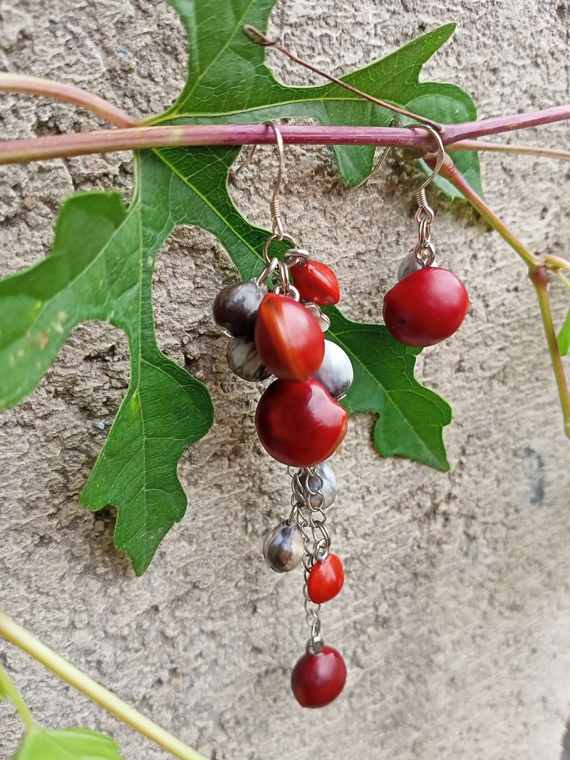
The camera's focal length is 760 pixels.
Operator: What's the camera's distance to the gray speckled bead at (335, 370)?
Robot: Approximately 127 mm.
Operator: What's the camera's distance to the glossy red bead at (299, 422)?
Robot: Approximately 119 mm.
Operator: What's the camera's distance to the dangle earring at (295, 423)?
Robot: Approximately 119 mm.
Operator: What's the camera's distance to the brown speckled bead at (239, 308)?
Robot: Approximately 122 mm.
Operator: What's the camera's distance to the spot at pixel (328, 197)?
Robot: Approximately 154 mm.
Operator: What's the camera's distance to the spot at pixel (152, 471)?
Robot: Approximately 134 mm.
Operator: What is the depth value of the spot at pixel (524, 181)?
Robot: Approximately 177 mm.
